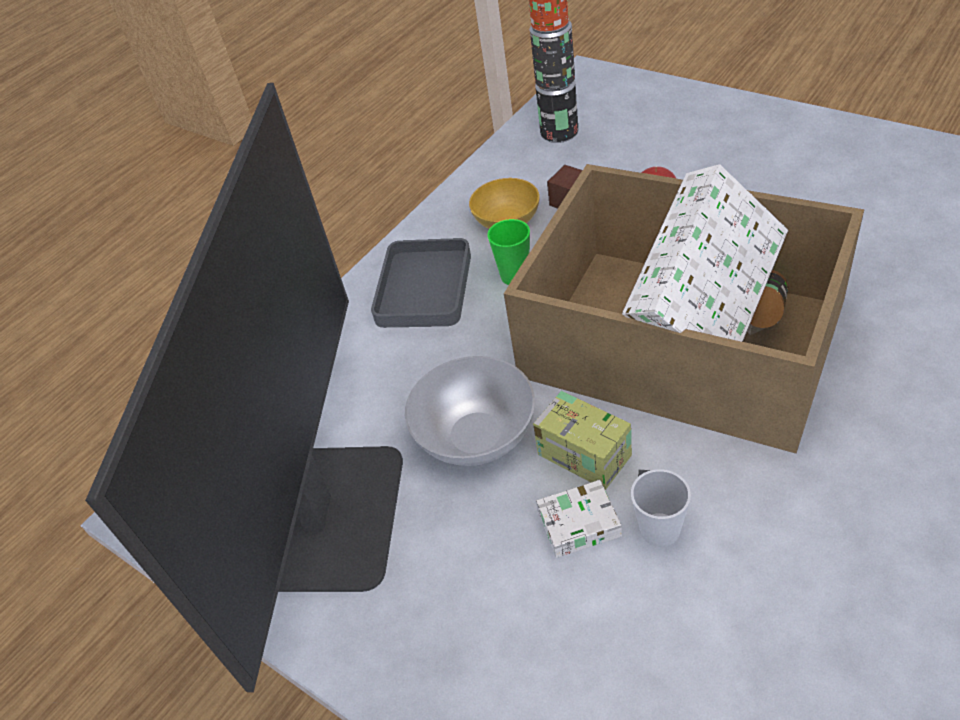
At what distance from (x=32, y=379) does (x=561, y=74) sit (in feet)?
5.415

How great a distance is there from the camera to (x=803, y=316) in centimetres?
129.8

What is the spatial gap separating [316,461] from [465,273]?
41.0cm

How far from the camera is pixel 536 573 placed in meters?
1.081

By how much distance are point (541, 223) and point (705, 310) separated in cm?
49.3

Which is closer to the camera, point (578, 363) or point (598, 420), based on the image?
point (598, 420)

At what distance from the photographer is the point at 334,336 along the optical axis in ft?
3.946

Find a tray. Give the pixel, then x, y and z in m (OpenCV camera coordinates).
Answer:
(422, 283), at (-0.096, -0.127, 1.466)

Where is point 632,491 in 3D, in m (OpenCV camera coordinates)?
(0.181, 0.156, 1.046)

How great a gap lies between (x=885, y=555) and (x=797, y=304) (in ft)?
1.380

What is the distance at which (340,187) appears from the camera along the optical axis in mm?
2756

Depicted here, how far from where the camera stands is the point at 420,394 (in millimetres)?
1237

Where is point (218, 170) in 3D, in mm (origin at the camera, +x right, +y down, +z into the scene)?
(-866, -627, 2920)

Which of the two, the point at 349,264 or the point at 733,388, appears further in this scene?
the point at 349,264

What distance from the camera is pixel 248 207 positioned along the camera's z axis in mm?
934

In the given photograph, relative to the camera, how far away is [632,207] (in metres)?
1.350

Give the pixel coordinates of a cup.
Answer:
(510,253)

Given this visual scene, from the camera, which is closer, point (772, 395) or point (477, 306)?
point (772, 395)

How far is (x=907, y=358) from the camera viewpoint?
1.222 metres
